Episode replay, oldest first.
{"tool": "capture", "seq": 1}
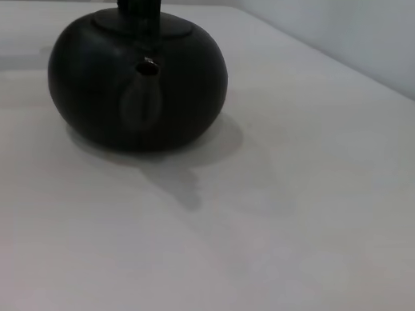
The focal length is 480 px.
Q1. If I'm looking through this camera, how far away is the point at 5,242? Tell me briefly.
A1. About 0.27 m from the camera.

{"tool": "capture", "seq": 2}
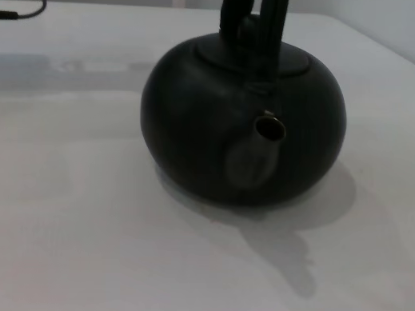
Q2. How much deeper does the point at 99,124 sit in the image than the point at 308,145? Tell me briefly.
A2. About 0.11 m.

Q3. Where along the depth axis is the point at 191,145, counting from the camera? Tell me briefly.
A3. 0.28 m, roughly.

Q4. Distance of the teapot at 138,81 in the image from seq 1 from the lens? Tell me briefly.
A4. Looks like 0.27 m.

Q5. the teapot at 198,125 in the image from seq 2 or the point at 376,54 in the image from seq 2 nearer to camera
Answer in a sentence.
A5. The teapot at 198,125 in the image from seq 2 sits closer.

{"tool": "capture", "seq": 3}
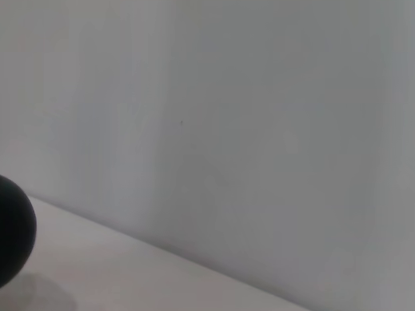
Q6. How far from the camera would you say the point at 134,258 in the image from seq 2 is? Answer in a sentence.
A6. The point at 134,258 in the image from seq 2 sits about 0.27 m away.

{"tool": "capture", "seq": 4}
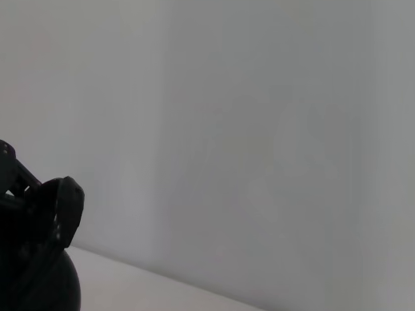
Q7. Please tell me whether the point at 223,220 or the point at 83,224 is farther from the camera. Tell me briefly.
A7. The point at 83,224 is deeper.

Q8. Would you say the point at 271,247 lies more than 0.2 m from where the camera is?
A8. Yes.

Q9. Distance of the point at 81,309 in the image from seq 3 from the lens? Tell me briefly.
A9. Maybe 0.45 m.

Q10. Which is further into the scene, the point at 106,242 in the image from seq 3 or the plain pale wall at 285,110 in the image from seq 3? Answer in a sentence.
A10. My answer is the point at 106,242 in the image from seq 3.

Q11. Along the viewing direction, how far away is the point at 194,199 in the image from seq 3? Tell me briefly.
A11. Looks like 0.56 m.

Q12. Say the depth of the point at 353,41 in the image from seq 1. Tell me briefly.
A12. That's 0.60 m.

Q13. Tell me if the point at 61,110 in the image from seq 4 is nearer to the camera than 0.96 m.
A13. Yes.

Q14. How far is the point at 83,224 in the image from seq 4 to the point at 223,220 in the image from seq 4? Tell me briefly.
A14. It's about 0.26 m.

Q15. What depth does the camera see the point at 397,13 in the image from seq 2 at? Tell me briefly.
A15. The depth is 0.62 m.

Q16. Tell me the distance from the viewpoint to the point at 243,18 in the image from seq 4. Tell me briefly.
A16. About 0.50 m.

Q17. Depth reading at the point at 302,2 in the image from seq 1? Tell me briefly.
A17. It's roughly 0.68 m from the lens.

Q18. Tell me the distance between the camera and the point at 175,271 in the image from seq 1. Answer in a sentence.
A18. The camera is 0.26 m from the point at 175,271 in the image from seq 1.

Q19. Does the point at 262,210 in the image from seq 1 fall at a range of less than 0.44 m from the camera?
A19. Yes.

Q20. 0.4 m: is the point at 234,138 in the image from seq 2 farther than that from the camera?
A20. No.

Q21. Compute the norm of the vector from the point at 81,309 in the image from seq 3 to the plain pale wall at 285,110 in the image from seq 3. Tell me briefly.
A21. About 0.27 m.

